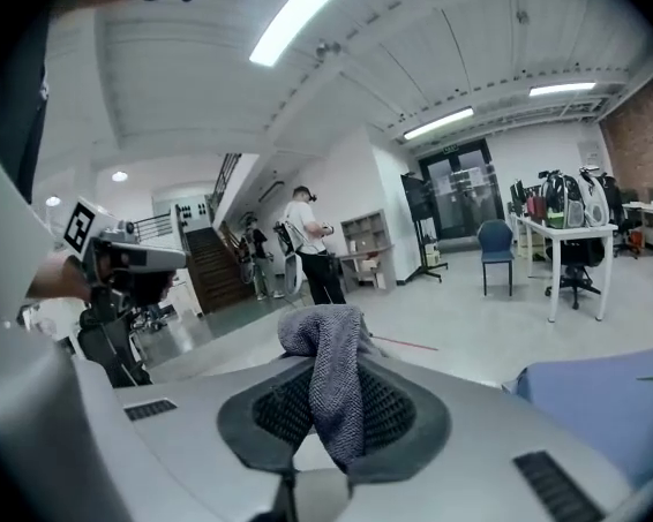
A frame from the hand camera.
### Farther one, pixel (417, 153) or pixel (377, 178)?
Pixel (417, 153), I'd say.

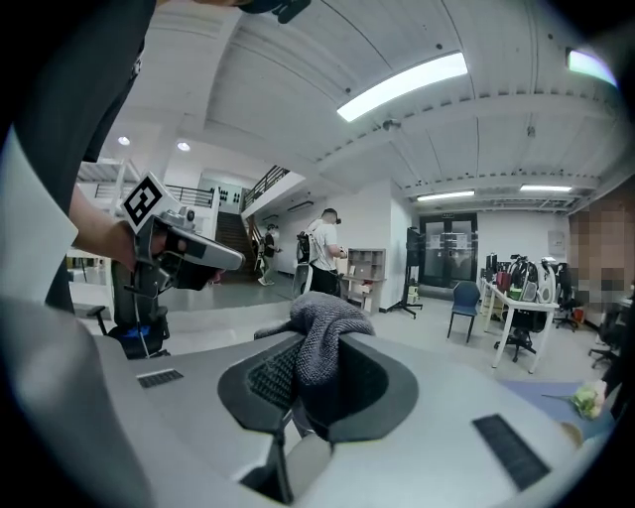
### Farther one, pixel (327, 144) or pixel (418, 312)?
Pixel (418, 312), I'd say.

